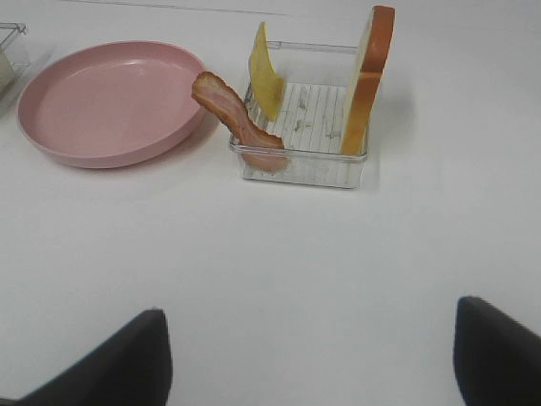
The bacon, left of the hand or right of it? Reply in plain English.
left
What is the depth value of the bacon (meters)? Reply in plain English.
The bacon sits about 0.447 meters away.
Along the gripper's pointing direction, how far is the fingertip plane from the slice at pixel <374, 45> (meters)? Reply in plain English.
About 0.349 meters, forward only.
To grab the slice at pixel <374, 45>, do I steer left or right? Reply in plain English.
The answer is right.
